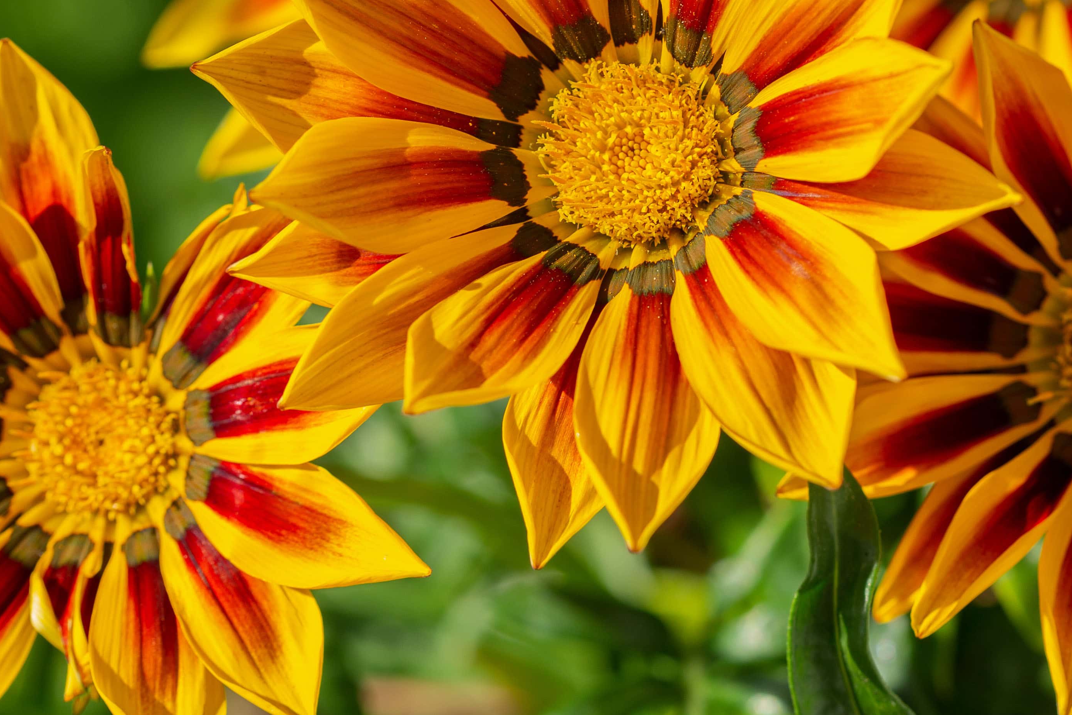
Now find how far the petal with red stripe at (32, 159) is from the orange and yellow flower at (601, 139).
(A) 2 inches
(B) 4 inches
A
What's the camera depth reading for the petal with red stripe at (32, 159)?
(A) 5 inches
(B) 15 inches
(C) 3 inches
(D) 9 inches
D
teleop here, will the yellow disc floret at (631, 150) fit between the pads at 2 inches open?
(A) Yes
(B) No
A
